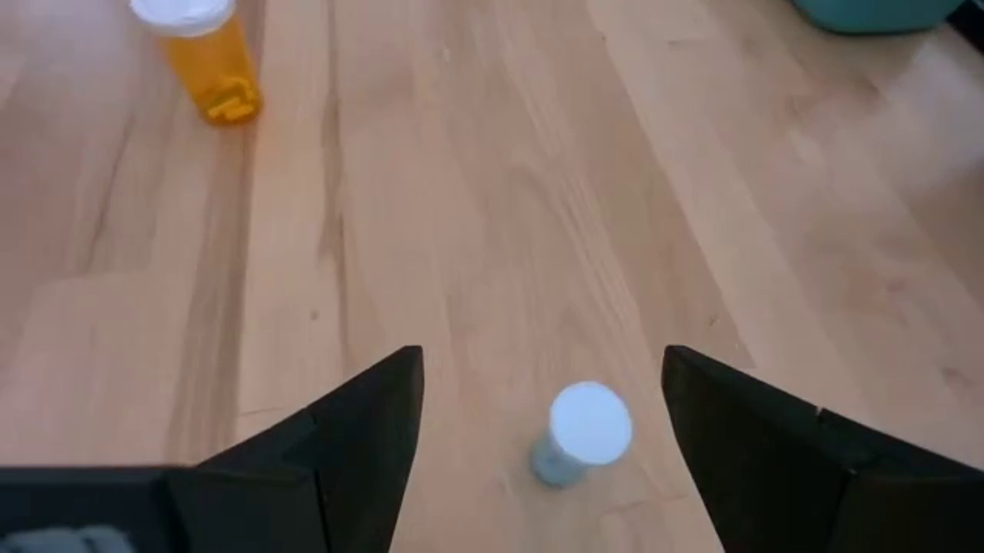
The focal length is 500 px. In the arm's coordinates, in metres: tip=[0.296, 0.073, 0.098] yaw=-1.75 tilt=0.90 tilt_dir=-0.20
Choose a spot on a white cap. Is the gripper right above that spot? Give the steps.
White cap: pixel (589, 412)
Going straight down, the gripper lands at: (509, 463)
Gap right in the image ≈ 0.021 m
Gap up in the image ≈ 0.005 m
Image right, in the arm's axes = (cos(yaw), sin(yaw)) = (cos(-1.75), sin(-1.75)) = (-0.178, -0.984)
Image up, in the arm's axes = (-sin(yaw), cos(yaw)) = (0.984, -0.178)
Move = gap right × image right + gap up × image up = 0.021 × (-0.178, -0.984) + 0.005 × (0.984, -0.178) = (0.001, -0.022) m
New position = tip + move = (0.296, 0.073) + (0.001, -0.022) = (0.297, 0.051) m
Length of the move = √(0.001² + (-0.022)²) = 0.022 m
Lined up (within 0.02 m)? 0.022 ≥ 0.02, so no
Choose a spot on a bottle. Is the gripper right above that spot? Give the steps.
Bottle: pixel (196, 25)
Going straight down, the gripper lands at: (509, 463)
Gap right in the image ≈ -0.153 m
Gap up in the image ≈ 0.185 m
Image right, in the arm's axes = (cos(yaw), sin(yaw)) = (cos(-1.75), sin(-1.75)) = (-0.178, -0.984)
Image up, in the arm's axes = (-sin(yaw), cos(yaw)) = (0.984, -0.178)
Move = gap right × image right + gap up × image up = -0.153 × (-0.178, -0.984) + 0.185 × (0.984, -0.178) = (0.209, 0.118) m
New position = tip + move = (0.296, 0.073) + (0.209, 0.118) = (0.505, 0.191) m
Length of the move = √(0.209² + 0.118²) = 0.240 m
Lined up (within 0.02 m)? 0.240 ≥ 0.02, so no
